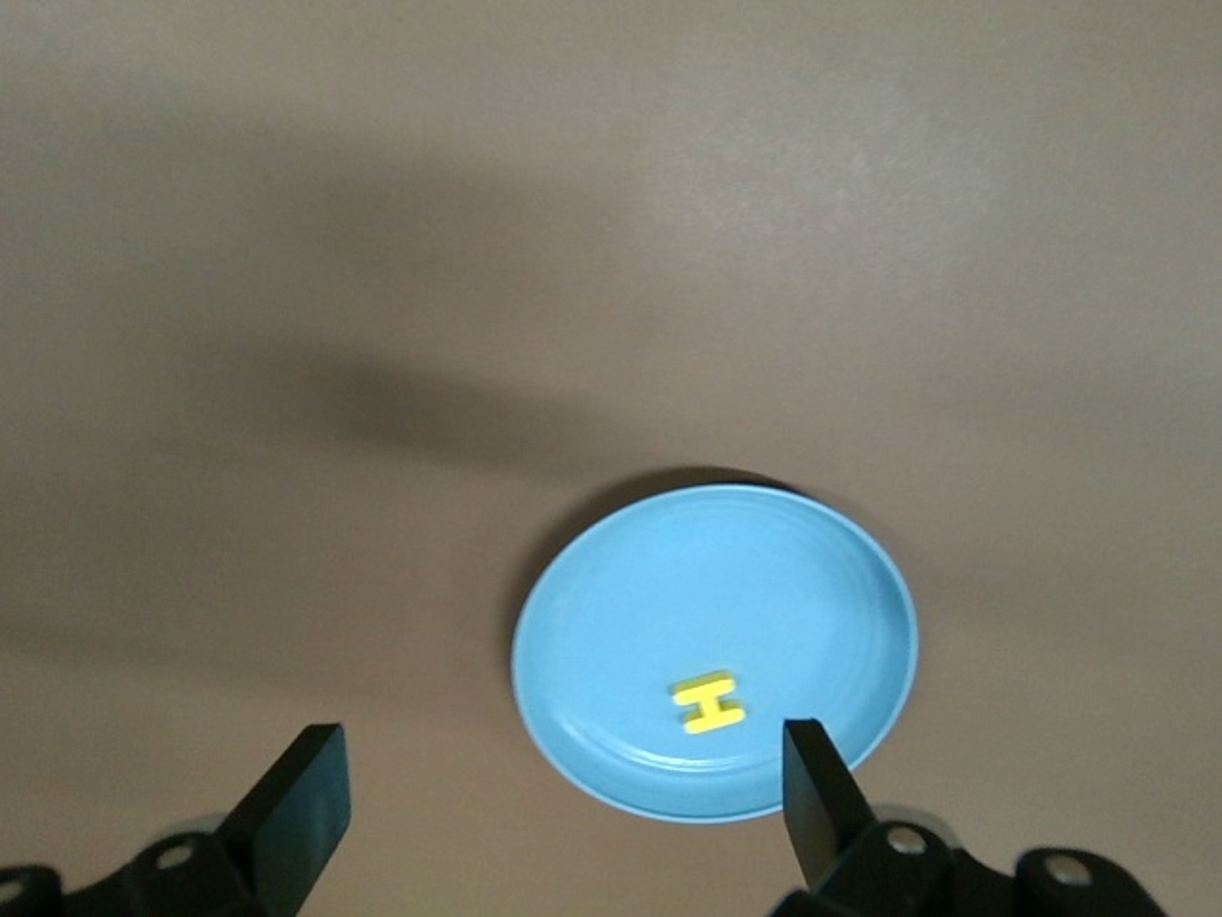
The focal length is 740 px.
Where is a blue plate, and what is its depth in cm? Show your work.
Location: (718, 612)
Edge pixels: (540, 748), (885, 554)
Apparent size = sqrt((885 - 540)^2 + (748 - 554)^2) = 396 px
Real size: about 19.7 cm
Distance from the camera = focal length * real size / apparent size = 740 * 19.7 / 396 = 36.8 cm
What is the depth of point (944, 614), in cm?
38.1
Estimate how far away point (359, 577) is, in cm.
36.5
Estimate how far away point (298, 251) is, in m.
0.310
